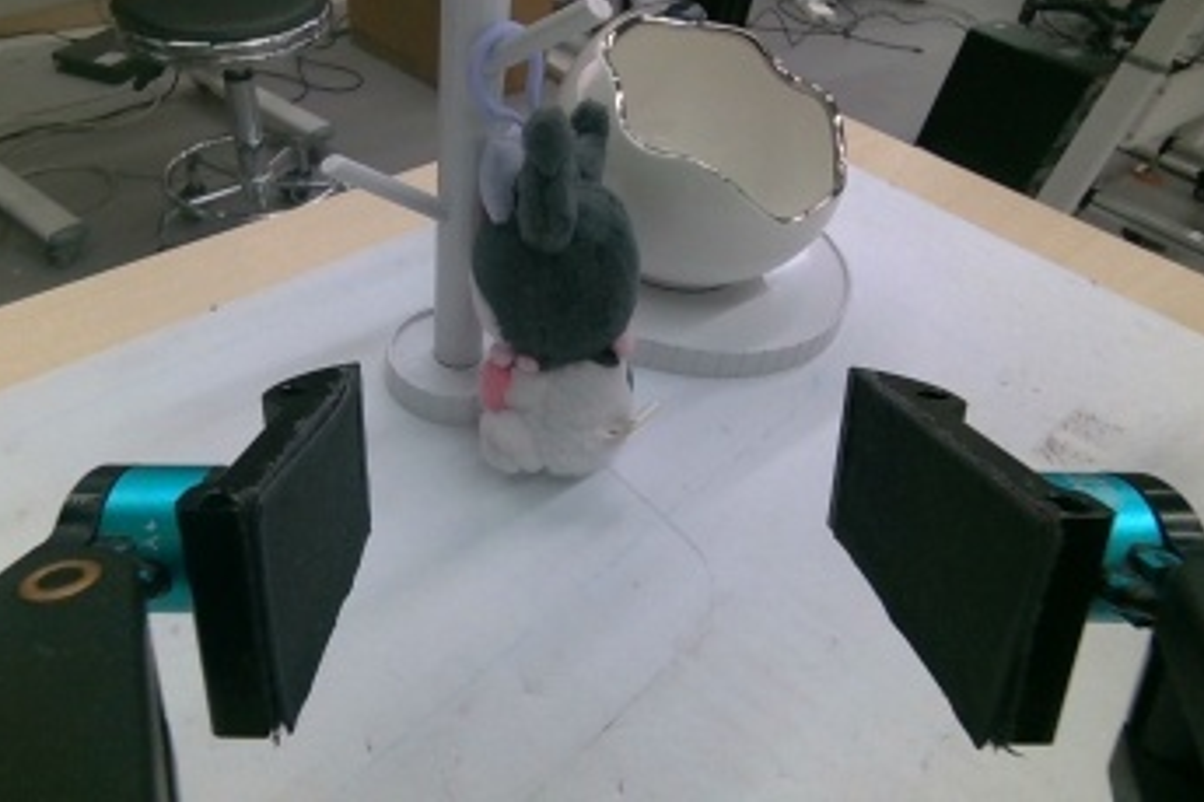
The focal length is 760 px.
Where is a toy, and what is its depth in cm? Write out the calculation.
Pixel: (558, 243)
Endpoints: (477, 288), (635, 288)
Apparent size = 635 − 477 = 158 px
Real size ≈ 5.1 cm
Depth = focal length × real size ÷ apparent size = 760 × 5.1 ÷ 158 = 24.5 cm
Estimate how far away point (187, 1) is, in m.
1.08
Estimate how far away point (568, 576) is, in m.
0.26
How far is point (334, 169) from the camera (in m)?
0.22
